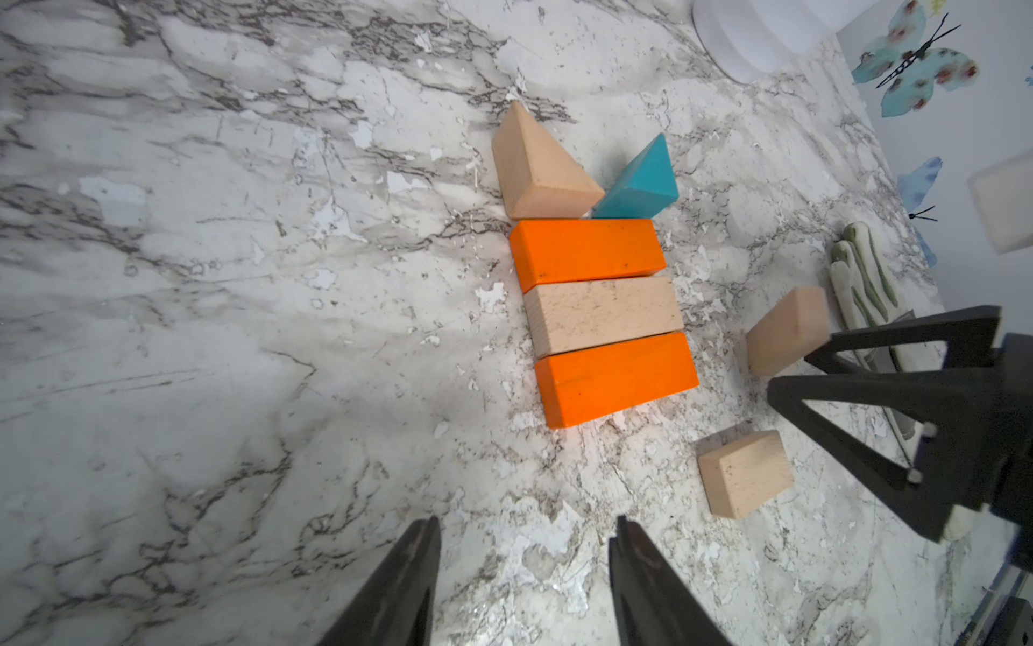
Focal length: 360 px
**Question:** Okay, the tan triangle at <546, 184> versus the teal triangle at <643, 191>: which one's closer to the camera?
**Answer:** the tan triangle

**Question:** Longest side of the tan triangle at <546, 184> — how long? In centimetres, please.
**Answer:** 5.2 centimeters

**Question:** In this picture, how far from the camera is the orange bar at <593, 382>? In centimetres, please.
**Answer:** 16.1 centimeters

